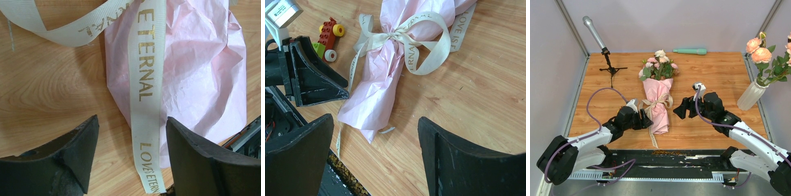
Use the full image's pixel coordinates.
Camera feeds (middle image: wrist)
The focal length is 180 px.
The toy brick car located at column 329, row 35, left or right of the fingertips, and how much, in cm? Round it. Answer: 12 cm to the left
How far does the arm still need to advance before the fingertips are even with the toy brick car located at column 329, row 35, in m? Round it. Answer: 0.29 m
